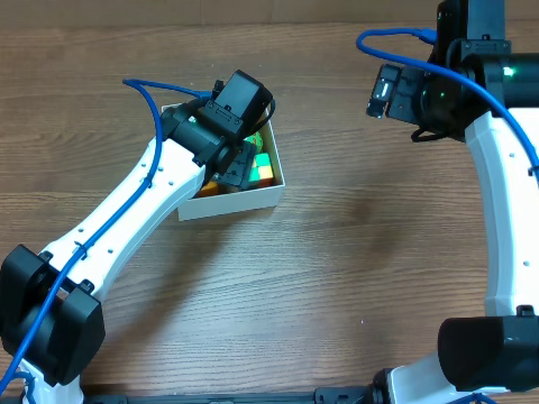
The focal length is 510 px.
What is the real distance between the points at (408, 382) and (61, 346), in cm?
43.6
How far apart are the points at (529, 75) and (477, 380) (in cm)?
27.5
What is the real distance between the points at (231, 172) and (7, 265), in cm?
36.3
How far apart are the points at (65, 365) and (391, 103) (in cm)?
48.5
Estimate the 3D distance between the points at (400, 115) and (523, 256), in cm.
27.1
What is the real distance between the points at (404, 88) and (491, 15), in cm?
14.2
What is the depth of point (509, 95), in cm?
45.0
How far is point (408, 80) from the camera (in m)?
0.64
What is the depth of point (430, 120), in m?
0.61
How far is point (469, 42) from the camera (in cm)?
51.1
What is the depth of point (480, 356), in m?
0.44
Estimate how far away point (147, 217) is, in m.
0.48
